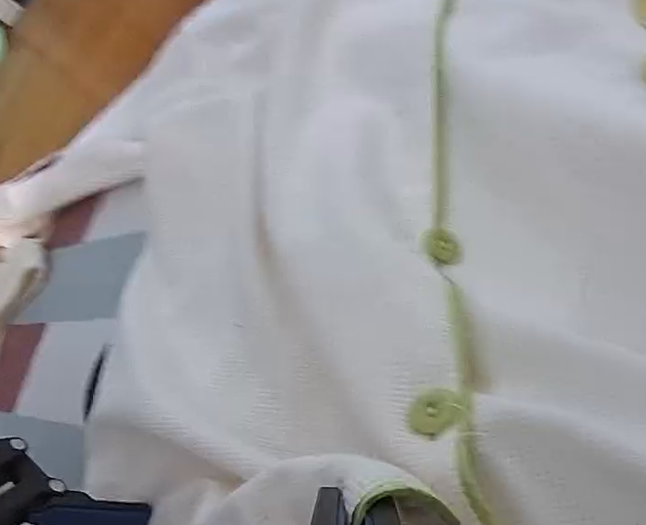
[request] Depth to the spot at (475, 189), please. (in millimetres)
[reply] about 274 mm
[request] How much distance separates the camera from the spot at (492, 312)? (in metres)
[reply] about 0.236 m
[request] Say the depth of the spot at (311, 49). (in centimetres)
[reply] about 38.1 cm
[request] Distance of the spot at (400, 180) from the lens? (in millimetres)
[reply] about 292 mm
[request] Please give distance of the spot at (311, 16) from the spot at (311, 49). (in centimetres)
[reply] about 3.0 cm
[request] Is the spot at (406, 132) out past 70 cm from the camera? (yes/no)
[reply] no
